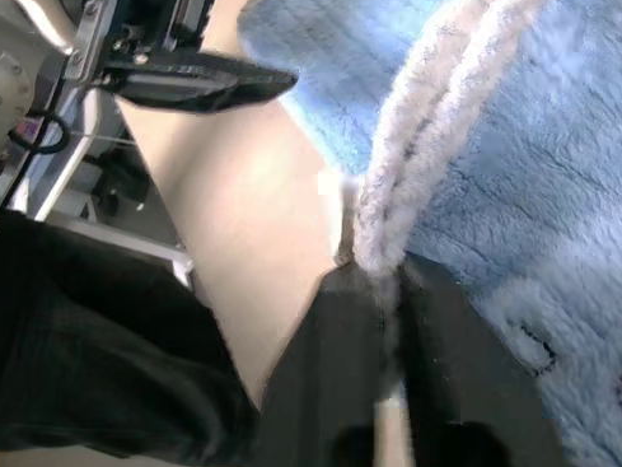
**Need to know if point (x=284, y=197) is further from the camera than point (x=354, y=271).
(A) Yes
(B) No**
A

**Need to know if point (x=400, y=284) is further from the camera than point (x=302, y=15).
(A) Yes
(B) No**
B

**Need to know if point (x=522, y=192) is further from the camera than point (x=425, y=325).
(A) Yes
(B) No**
A

**Estimate the camera's range to point (x=342, y=239).
(A) 122 millimeters
(B) 86 millimeters**
B

**Not the pixel distance, the real one: how far is point (x=400, y=284) from point (x=342, y=239)? No need to be exact.**
13 millimeters

**what's the real distance point (x=425, y=325) to point (x=354, y=271)
No need to be exact.**
16 millimeters

**Find the real distance, not the image one, between point (x=522, y=192) and point (x=284, y=197).
(A) 1562 millimeters
(B) 150 millimeters
(C) 327 millimeters
(D) 715 millimeters**
B

